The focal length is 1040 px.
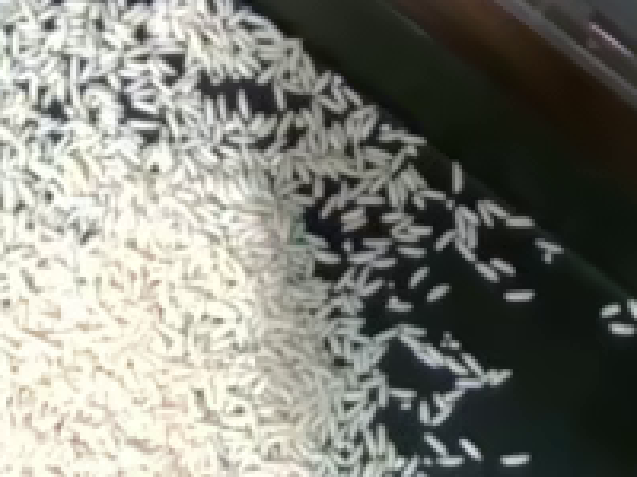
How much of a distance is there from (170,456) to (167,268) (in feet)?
0.138

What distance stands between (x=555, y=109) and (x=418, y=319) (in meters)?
0.061

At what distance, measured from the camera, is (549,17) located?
0.800 feet

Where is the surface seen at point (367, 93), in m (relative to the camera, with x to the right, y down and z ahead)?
(0.012, -0.033, 0.240)

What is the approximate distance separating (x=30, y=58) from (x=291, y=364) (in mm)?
89

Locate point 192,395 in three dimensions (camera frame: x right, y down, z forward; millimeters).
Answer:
(-28, 35, 235)

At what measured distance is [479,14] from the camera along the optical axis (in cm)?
24.6

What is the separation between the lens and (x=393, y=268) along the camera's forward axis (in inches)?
9.46

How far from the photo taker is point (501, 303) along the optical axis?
9.53 inches

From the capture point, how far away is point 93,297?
234 mm

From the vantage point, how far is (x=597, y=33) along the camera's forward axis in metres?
0.244

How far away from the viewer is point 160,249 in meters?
0.236

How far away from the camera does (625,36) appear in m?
0.242

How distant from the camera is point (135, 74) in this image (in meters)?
0.238

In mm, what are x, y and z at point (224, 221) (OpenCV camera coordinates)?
(-21, -4, 238)
